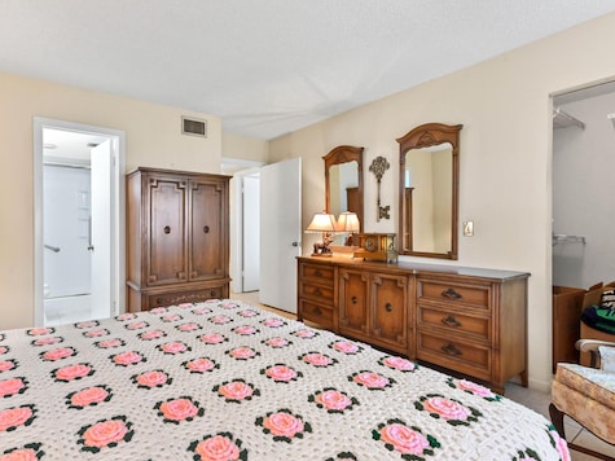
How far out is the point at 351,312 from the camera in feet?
11.1

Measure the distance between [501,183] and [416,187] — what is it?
724mm

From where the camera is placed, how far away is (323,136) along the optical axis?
446cm

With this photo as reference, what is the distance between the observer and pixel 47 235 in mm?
5554

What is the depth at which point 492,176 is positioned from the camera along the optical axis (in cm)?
302

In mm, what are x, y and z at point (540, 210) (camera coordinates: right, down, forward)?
(1656, -138, 2776)

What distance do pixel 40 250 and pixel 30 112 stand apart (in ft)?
4.07

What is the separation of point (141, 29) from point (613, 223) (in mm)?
4254

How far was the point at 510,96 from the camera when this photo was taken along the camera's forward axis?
2931 mm

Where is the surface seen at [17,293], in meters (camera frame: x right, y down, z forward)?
(-2.55, 0.55, 2.79)

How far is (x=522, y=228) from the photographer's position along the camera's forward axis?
9.38ft

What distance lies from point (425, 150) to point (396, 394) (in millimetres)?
2770

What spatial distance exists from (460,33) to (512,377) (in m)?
2.45

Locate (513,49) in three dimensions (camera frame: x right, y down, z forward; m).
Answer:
(1.52, -1.35, 2.91)

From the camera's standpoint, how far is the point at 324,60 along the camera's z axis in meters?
2.85

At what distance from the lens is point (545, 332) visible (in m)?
2.74

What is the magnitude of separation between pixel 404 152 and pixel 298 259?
1.54 meters

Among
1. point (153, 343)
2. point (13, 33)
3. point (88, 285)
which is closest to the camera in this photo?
point (153, 343)

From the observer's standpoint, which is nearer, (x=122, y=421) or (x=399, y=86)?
(x=122, y=421)

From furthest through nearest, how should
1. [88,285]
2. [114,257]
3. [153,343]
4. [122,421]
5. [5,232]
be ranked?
[88,285], [114,257], [5,232], [153,343], [122,421]

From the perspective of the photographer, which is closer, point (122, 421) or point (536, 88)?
point (122, 421)

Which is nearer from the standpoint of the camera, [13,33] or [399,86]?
[13,33]

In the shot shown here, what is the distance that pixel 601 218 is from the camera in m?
3.62
